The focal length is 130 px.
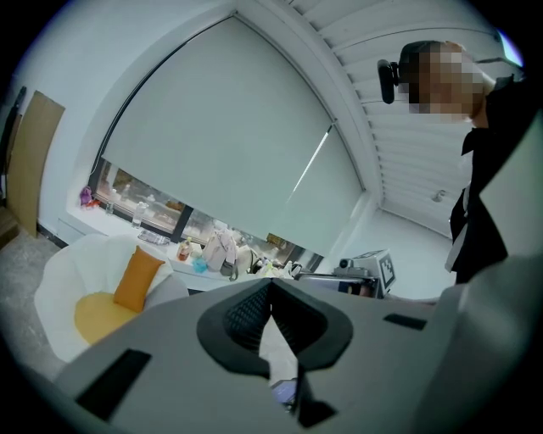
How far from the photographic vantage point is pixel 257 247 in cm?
198.7

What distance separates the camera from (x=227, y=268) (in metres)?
1.064

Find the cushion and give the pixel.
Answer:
(137,278)

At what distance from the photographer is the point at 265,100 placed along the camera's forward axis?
0.937 meters

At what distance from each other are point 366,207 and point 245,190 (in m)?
2.525

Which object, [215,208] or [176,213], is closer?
[215,208]

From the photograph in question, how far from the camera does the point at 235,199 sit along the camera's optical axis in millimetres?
1111

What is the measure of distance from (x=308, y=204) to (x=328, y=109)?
1278 mm

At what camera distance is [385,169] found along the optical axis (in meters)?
1.861

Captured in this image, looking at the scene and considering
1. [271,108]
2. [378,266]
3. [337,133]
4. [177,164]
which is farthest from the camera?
[337,133]

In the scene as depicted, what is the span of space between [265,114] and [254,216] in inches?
38.71

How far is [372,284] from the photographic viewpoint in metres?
0.151

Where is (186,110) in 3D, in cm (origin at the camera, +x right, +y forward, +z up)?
(-65.0, 69.8, 81.0)

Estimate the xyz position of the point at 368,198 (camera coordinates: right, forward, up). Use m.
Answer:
(2.083, 2.355, 0.384)

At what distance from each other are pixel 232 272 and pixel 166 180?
93.6cm

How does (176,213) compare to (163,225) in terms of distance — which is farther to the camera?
(176,213)

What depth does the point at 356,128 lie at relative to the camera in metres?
1.346

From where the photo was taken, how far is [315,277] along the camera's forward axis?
0.161 m
